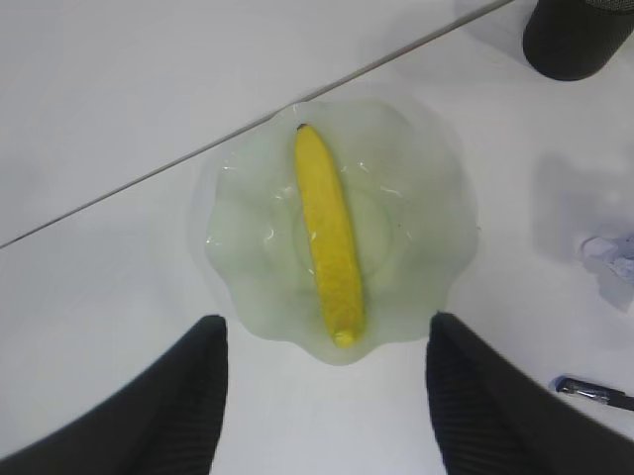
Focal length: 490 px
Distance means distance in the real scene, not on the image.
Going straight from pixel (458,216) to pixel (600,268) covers 132 millimetres.
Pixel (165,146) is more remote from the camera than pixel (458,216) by 95 millimetres.
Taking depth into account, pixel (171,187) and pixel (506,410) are 444 millimetres apart.
